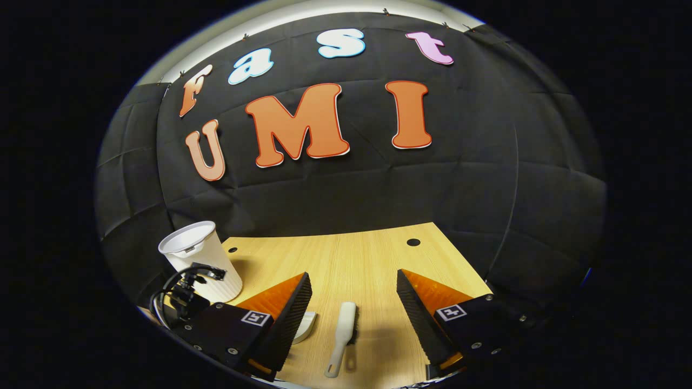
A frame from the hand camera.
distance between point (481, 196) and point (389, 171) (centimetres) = 42.2
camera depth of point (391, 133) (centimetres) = 49.7
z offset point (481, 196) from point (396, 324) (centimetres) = 29.4
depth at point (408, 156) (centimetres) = 52.9
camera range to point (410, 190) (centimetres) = 58.2
